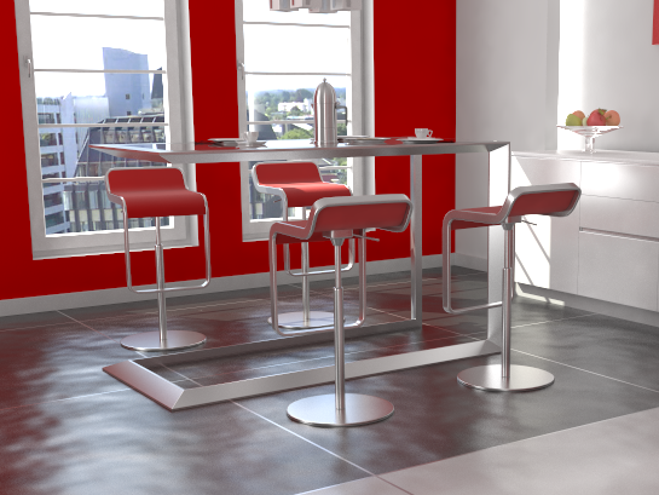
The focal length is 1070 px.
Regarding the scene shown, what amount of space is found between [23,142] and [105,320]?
109cm

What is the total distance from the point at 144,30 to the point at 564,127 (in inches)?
100

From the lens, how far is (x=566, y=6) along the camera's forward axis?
6880 mm

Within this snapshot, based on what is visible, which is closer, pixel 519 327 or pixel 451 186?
pixel 519 327

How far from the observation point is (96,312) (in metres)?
6.23

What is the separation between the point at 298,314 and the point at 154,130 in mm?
1525

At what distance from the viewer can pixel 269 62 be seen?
699cm

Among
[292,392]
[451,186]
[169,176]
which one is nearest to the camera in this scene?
[292,392]

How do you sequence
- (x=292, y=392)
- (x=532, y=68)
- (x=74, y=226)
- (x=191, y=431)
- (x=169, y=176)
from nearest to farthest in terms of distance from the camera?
(x=191, y=431) < (x=292, y=392) < (x=169, y=176) < (x=74, y=226) < (x=532, y=68)

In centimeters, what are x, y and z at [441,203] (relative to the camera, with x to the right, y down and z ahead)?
(81, -31, 766)

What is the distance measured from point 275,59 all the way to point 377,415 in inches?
139

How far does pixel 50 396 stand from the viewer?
177 inches

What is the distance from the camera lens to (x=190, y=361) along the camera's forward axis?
503 cm

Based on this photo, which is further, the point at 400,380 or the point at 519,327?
the point at 519,327

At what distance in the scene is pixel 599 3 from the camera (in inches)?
261

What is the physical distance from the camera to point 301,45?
7097 millimetres

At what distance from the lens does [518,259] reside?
6.44m

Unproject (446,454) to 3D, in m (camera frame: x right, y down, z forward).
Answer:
(0.40, 0.71, 3.62)

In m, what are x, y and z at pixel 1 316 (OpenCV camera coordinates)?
(-1.82, 0.39, 6.17)

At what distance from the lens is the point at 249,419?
161 inches

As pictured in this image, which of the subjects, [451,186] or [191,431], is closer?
[191,431]

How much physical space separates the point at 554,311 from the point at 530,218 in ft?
2.04

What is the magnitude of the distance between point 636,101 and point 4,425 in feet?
13.6
